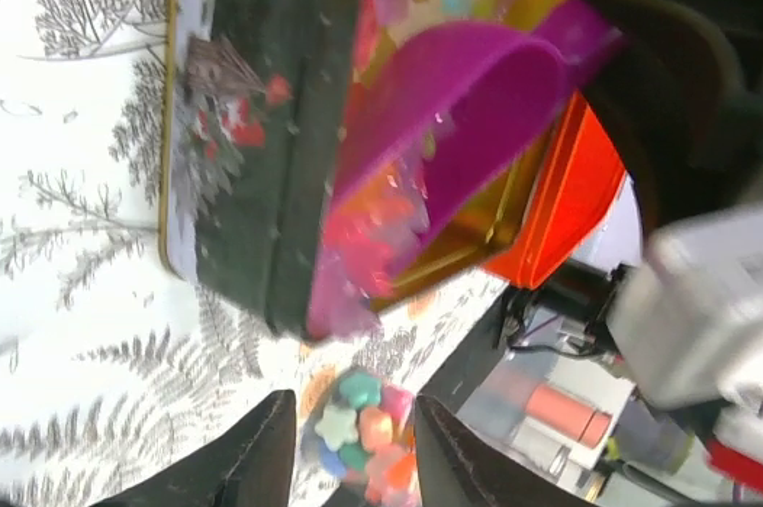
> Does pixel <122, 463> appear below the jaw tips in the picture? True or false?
True.
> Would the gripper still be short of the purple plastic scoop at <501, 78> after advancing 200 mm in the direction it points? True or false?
False.
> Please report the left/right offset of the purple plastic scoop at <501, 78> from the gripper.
Right by 47 mm.
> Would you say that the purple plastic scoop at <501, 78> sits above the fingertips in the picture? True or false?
True.
